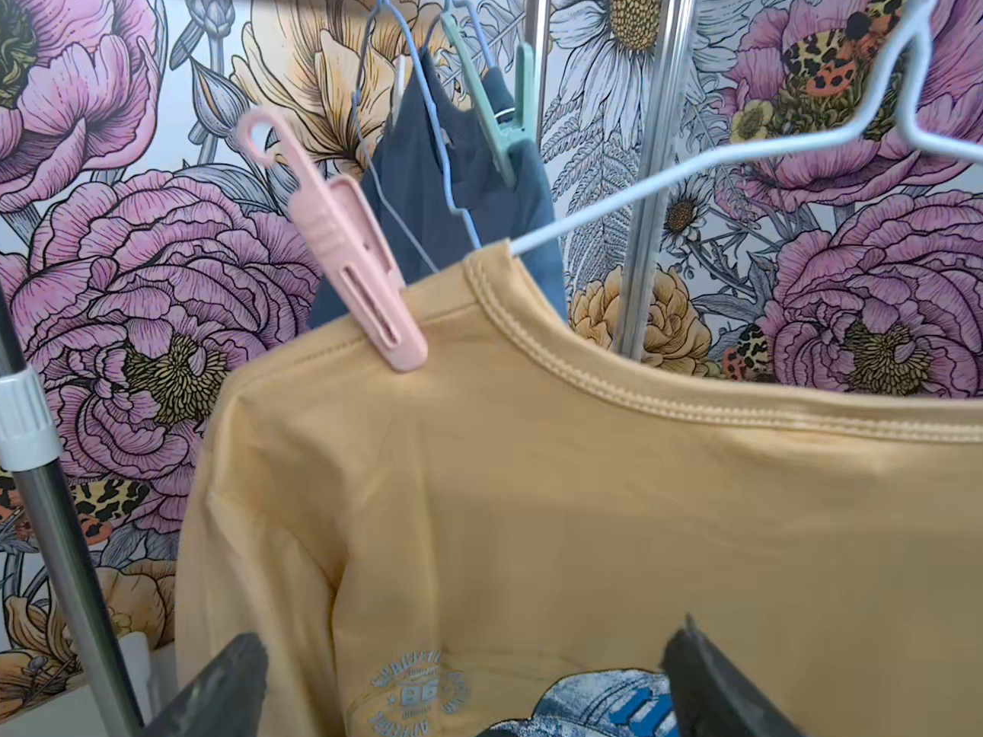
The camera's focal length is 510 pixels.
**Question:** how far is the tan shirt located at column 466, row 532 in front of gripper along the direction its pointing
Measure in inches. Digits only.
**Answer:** 4.3

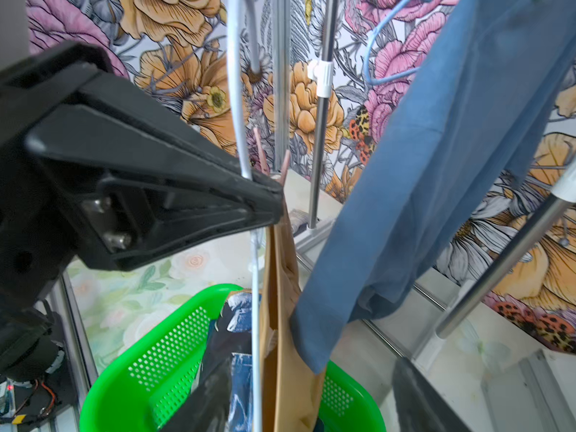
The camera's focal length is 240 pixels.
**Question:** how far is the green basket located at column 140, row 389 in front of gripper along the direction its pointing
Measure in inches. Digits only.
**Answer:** 7.0

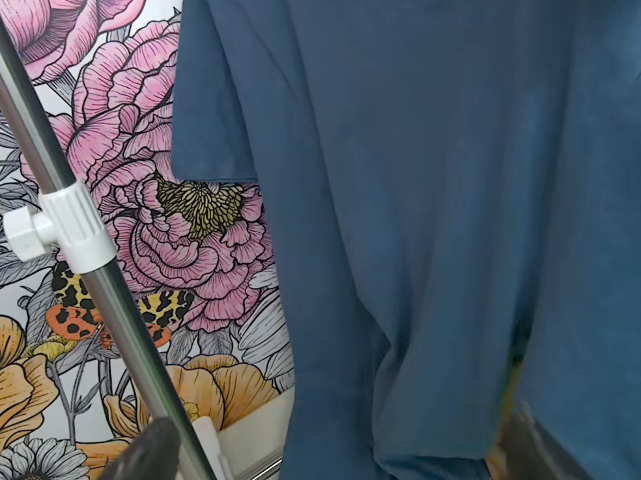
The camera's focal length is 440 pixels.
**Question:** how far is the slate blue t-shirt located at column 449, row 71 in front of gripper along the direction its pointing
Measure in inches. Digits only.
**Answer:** 9.5

